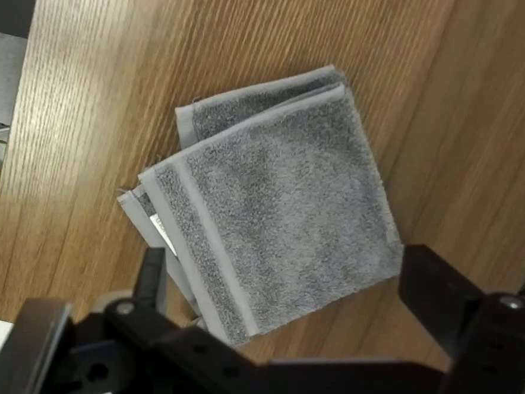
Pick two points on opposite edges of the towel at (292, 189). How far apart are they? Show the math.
Actual size ≈ 17.2 cm
Edge pixels: (172, 243), (371, 154)
Size in pixels = sqrt((371 - 172)^2 + (243 - 154)^2) = 218 px
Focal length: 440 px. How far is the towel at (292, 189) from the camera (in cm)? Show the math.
Distance = focal length * actual size / size in pixels = 440 * 17.2 / 218 = 34.7 cm
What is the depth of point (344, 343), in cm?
41.0
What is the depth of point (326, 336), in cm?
40.7
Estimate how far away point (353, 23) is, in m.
0.325
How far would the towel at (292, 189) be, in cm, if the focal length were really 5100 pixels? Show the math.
Distance = focal length * actual size / size in pixels = 5100 * 17.2 / 218 = 402.4 cm
